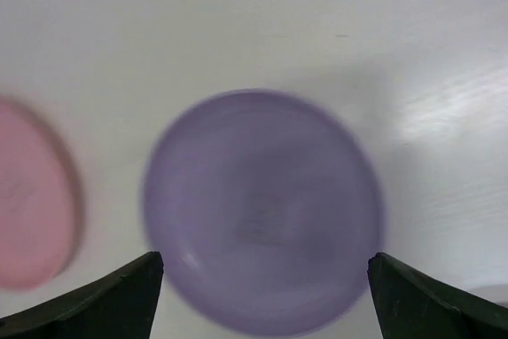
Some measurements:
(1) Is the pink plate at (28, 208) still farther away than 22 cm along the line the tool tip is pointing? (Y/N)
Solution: N.
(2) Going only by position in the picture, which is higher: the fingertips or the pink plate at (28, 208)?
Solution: The pink plate at (28, 208).
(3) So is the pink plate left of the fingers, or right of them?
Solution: Left.
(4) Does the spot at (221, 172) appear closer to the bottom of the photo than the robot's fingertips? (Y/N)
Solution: N.
